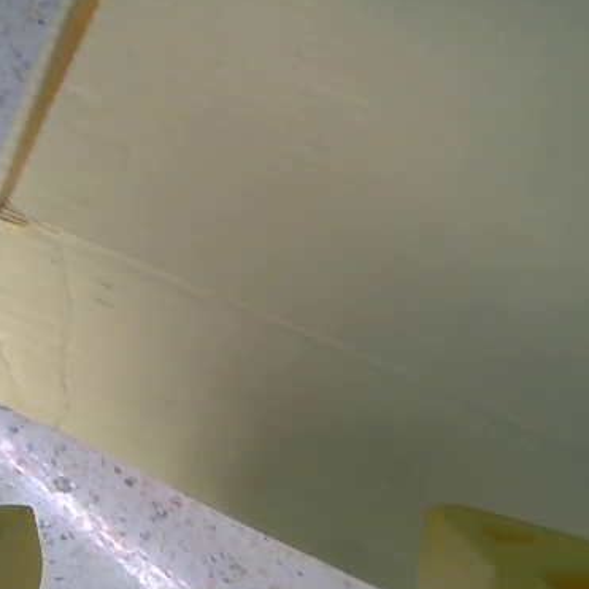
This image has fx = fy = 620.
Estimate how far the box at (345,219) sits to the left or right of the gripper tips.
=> About 0.025 m right.
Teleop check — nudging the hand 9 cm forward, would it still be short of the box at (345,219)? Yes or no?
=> no
